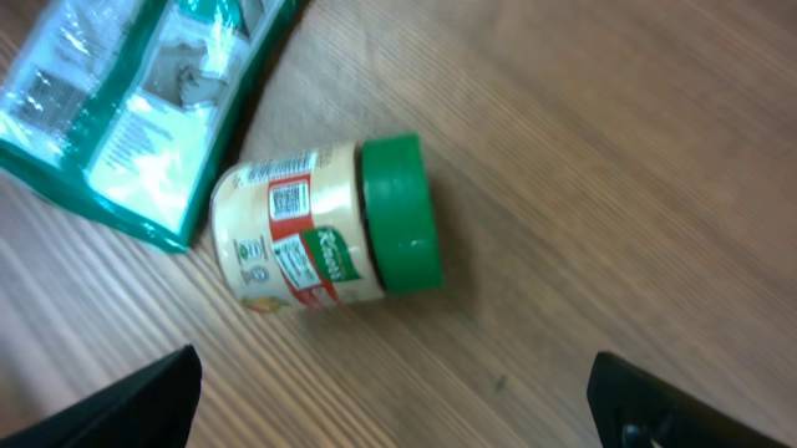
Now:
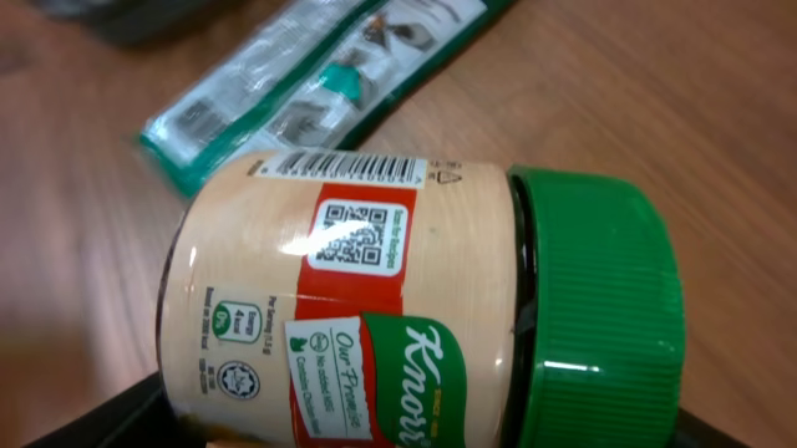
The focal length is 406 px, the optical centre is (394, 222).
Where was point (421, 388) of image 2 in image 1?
moved
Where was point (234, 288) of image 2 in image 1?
moved
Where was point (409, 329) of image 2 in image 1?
moved
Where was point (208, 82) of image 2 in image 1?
[40, 46]
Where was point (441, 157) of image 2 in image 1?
[367, 76]
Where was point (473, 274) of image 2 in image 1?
moved
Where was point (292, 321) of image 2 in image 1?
moved
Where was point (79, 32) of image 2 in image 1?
out of view
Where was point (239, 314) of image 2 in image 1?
moved
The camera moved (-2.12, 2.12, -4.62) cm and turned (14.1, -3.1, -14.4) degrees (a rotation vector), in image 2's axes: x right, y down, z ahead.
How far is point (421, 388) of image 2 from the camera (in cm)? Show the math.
Match in image 1: it moved, so can't triangulate
Depth ~ 6.0 cm
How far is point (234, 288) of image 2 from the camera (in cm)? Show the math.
Match in image 1: it moved, so can't triangulate
Depth ~ 6.3 cm
